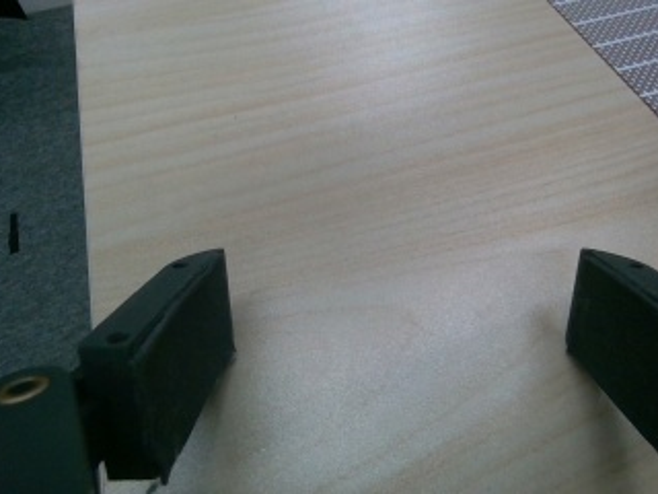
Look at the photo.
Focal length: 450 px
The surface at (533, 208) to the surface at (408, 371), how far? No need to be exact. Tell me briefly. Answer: About 2 in apart.
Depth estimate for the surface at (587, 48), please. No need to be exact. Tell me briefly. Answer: About 6 in.
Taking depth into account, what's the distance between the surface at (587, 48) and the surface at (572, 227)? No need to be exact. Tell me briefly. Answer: Close to 3 in.
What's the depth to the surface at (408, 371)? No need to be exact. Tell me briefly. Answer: It's roughly 4 in from the lens.
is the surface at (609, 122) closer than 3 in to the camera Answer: Nope.
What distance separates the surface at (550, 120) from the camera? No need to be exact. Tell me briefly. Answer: It's roughly 5 in from the lens.
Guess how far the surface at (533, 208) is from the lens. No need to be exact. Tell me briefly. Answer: The surface at (533, 208) sits about 5 in away.
